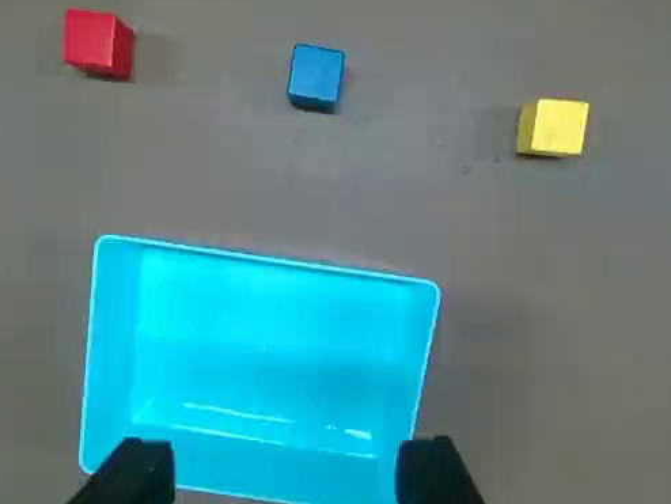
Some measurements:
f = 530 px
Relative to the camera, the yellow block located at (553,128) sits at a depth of 51.6 cm.
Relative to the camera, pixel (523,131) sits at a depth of 54.4 cm.
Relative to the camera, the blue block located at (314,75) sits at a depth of 50.7 cm.
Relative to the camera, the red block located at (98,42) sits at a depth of 50.8 cm.
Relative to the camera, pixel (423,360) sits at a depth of 49.1 cm.
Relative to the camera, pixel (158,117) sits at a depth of 55.8 cm.
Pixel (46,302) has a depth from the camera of 57.8 cm.
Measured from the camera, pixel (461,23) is 55.1 cm away.
